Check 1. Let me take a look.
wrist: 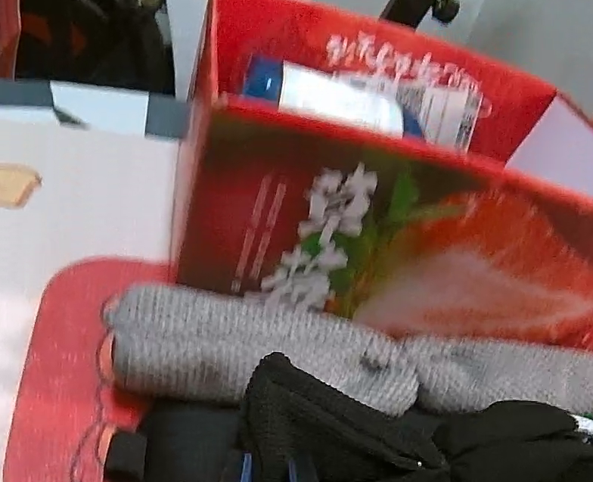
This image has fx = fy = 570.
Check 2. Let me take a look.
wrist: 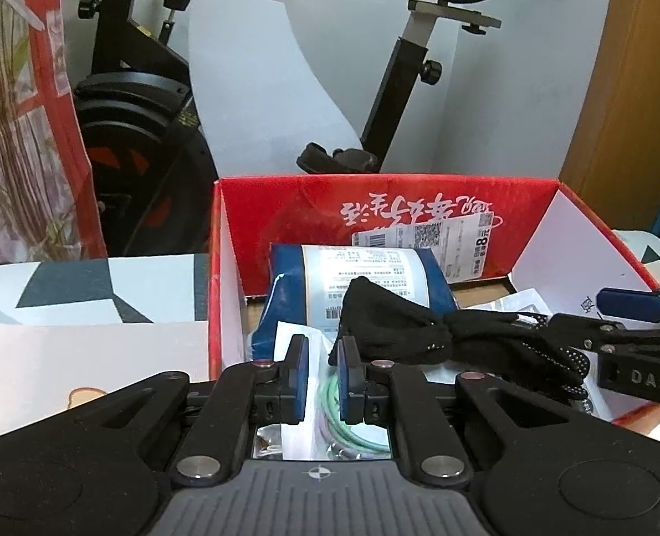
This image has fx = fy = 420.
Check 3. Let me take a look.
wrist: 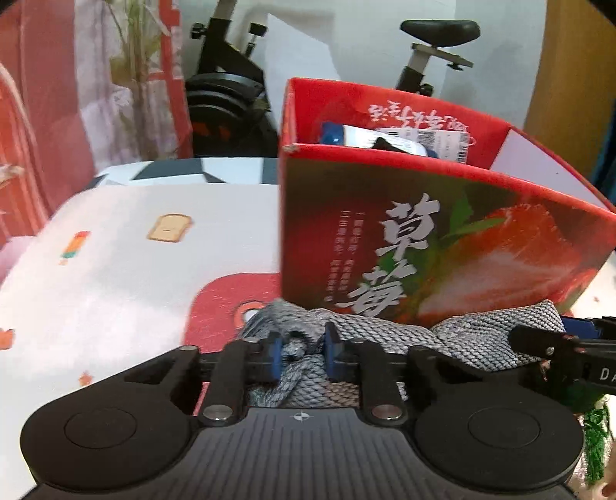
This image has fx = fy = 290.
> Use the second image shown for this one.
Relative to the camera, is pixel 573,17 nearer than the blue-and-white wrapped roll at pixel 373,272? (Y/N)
N.
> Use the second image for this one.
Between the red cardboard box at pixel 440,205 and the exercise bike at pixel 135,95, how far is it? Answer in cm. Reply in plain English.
64.5 centimetres or so.
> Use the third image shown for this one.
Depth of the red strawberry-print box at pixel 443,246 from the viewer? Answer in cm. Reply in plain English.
Somewhere near 13.9 centimetres.
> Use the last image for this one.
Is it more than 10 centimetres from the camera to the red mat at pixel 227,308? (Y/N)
Y.
